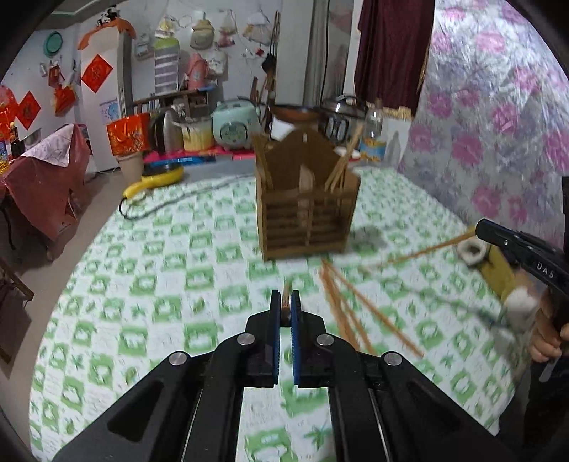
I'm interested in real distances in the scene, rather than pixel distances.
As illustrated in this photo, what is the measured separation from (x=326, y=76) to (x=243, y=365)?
6.863 ft

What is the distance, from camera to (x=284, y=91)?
1.892m

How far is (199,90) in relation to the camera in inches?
59.98

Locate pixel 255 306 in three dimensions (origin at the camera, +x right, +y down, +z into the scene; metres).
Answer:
(-0.039, 0.082, 0.272)

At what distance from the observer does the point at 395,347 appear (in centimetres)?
22.5

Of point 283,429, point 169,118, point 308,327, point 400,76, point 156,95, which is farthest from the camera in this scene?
point 156,95

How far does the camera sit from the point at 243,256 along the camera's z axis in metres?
0.348

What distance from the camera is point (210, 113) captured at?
1.938m

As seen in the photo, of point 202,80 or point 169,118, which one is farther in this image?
point 202,80

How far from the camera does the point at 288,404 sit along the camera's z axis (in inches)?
6.74

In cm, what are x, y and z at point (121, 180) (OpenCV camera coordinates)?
(-164.0, -62.2, 167.3)

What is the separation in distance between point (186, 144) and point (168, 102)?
125.5cm

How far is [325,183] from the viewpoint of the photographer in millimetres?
349

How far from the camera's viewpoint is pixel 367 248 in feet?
1.250

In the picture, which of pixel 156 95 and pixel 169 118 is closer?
pixel 169 118

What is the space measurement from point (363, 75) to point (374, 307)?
1174 mm

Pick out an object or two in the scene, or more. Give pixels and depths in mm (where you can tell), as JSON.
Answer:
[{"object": "bottle", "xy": [373, 135], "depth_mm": 768}, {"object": "floral-papered wall", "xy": [498, 117]}, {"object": "brown wooden utensil holder", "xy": [308, 210], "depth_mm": 307}]

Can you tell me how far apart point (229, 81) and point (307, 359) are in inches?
101.01
